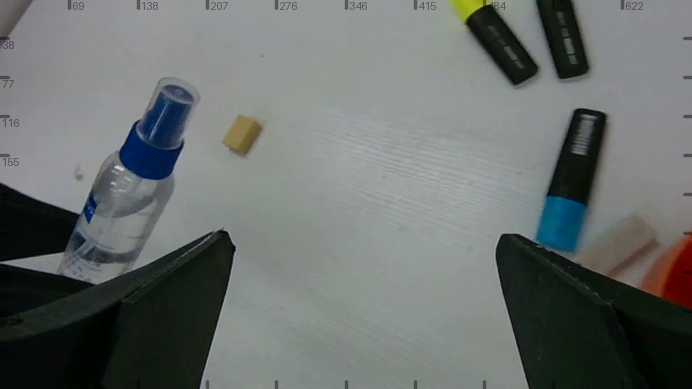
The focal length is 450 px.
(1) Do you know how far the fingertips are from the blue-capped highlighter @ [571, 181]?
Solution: 21.2 cm
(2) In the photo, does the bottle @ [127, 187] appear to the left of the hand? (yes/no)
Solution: Yes
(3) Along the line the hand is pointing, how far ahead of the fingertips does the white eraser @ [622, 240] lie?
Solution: 7.7 cm
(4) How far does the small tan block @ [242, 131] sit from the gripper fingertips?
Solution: 29.4 cm
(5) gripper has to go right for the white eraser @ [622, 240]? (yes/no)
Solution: Yes
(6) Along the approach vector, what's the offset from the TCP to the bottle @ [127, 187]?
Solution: 4.0 cm
